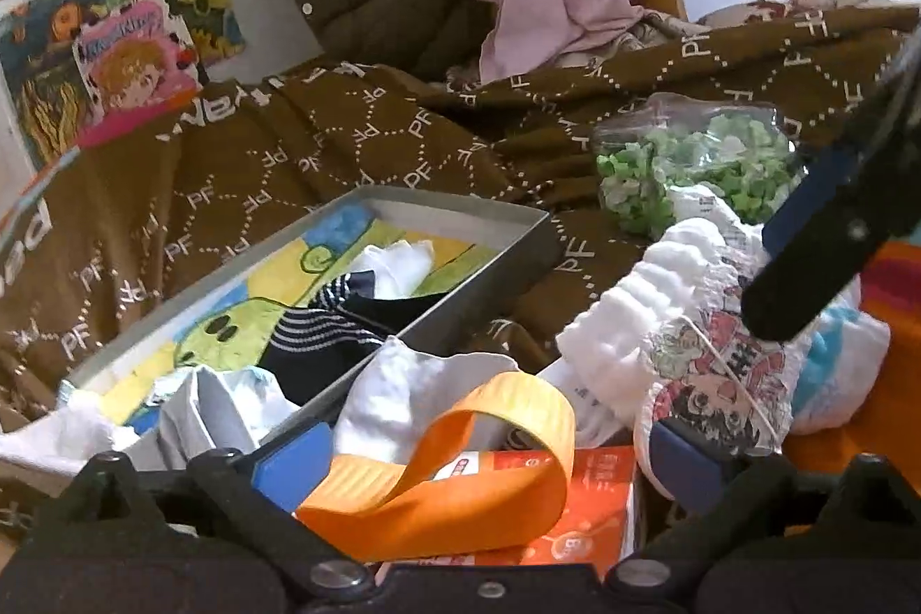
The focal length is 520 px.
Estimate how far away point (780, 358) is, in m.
0.176
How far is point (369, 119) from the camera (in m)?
0.589
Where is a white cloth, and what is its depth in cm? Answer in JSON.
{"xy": [401, 265], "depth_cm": 36.0}
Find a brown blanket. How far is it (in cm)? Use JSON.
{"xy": [153, 208], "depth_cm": 48.2}
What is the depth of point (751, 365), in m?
0.176
